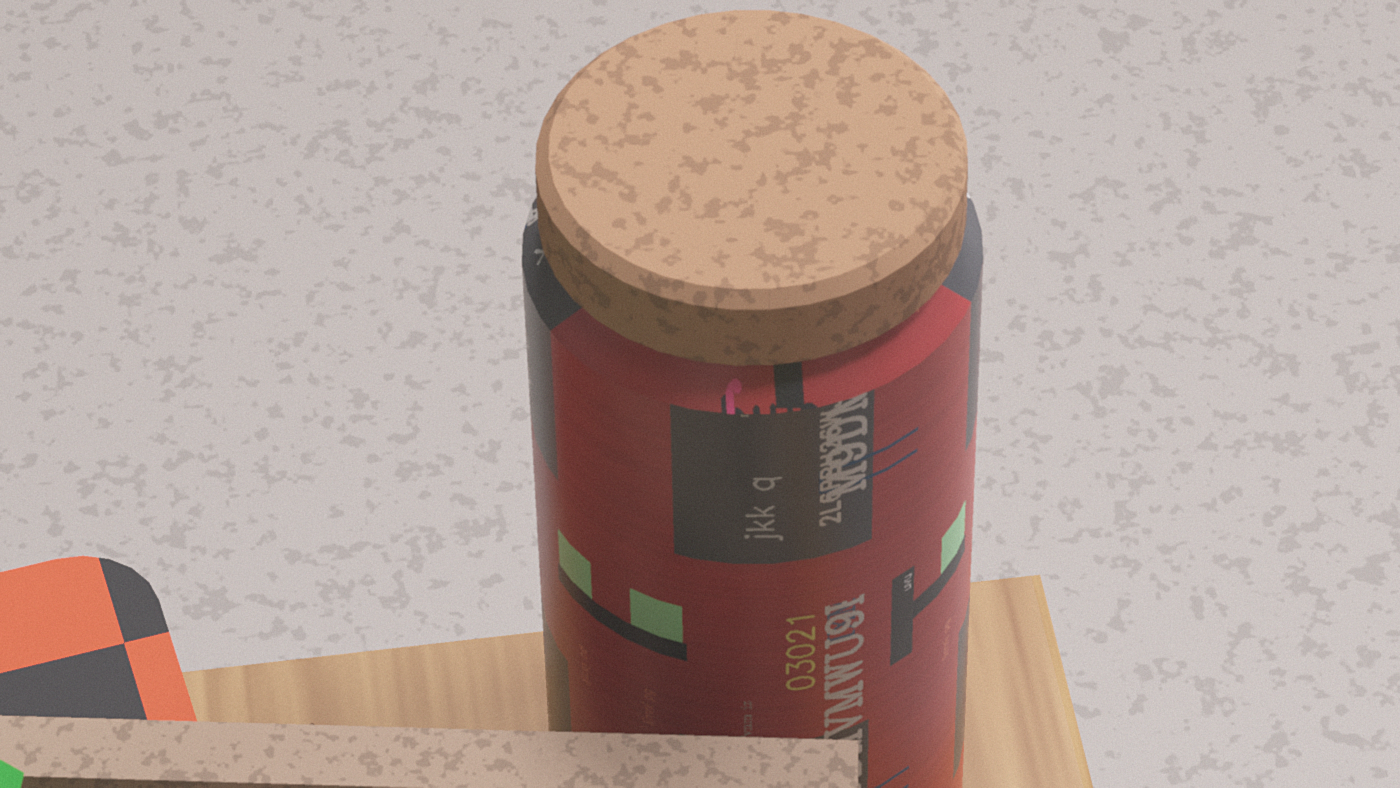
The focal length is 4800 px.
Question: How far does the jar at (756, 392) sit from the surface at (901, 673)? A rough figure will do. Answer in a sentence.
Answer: Between the surface at (901, 673) and the jar at (756, 392), the distance is 7 centimeters.

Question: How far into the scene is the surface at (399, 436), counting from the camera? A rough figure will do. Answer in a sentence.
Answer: Seen from the camera, the surface at (399, 436) lies at a depth of 186 centimeters.

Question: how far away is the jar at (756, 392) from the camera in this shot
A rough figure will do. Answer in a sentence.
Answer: Along the camera's viewing axis, the jar at (756, 392) is 67 centimeters out.

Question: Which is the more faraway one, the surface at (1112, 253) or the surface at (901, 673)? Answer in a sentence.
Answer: For the surface at (1112, 253) versus the surface at (901, 673), the deeper object is the surface at (1112, 253).

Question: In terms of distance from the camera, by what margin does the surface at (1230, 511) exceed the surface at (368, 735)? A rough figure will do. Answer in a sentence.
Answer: Taking the surface at (368, 735) as the reference, the surface at (1230, 511) is farther away by 113 centimeters.

